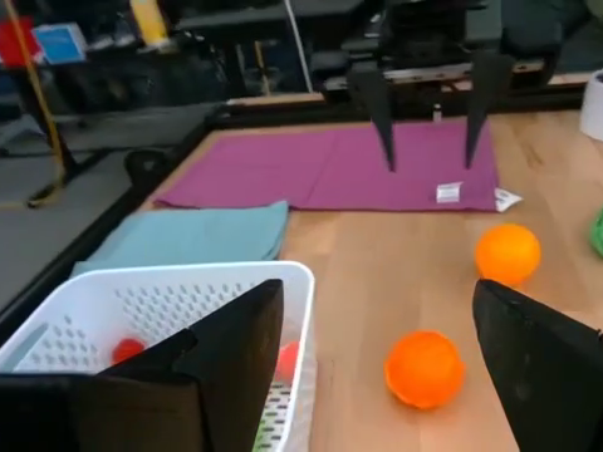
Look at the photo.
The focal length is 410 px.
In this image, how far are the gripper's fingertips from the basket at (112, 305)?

29.3 cm.

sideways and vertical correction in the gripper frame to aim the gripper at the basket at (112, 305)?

19.7 cm to the left / 11.2 cm down.

